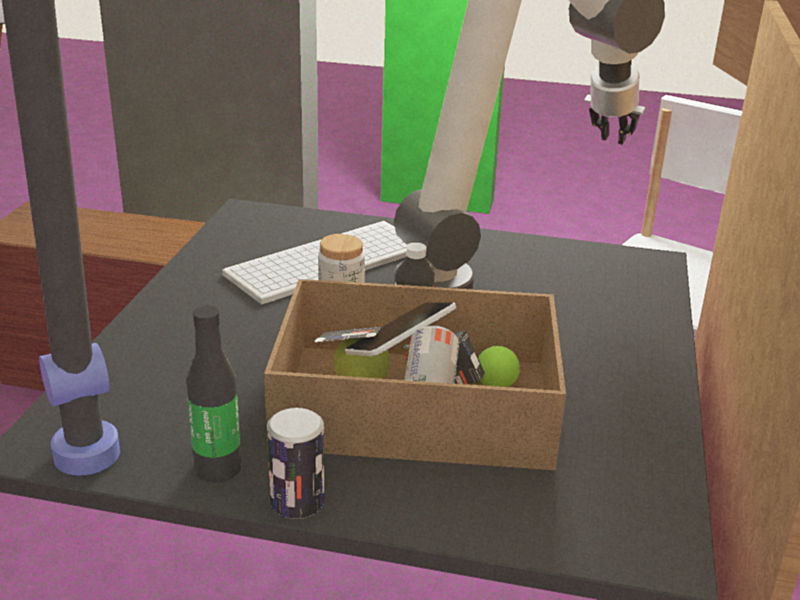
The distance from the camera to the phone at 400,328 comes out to 1.35 m.
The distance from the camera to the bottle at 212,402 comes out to 1.17 m.
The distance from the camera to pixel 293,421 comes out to 1.15 m.
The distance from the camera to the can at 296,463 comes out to 1.13 m.
